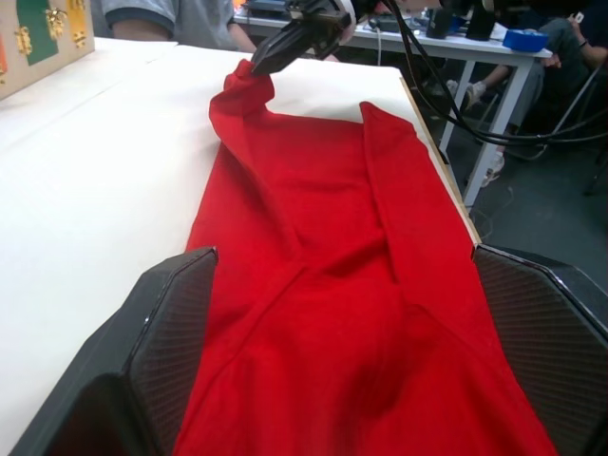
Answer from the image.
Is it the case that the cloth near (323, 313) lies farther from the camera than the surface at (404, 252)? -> no
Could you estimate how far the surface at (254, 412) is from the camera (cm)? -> 14.5 cm
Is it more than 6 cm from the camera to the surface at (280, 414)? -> yes
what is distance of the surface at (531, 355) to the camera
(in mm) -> 76 mm
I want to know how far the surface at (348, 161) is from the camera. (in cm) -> 33.3 cm
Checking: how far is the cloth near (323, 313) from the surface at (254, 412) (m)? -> 0.057 m
